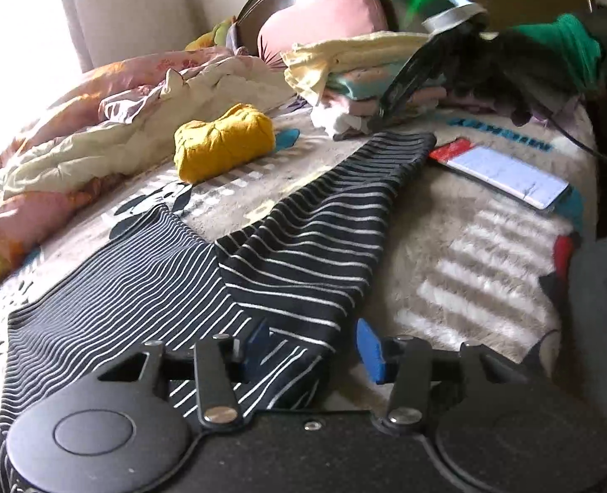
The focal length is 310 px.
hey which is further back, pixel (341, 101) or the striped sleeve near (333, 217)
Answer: Pixel (341, 101).
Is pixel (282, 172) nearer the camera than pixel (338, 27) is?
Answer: Yep.
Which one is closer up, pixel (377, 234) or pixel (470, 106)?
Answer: Pixel (377, 234).
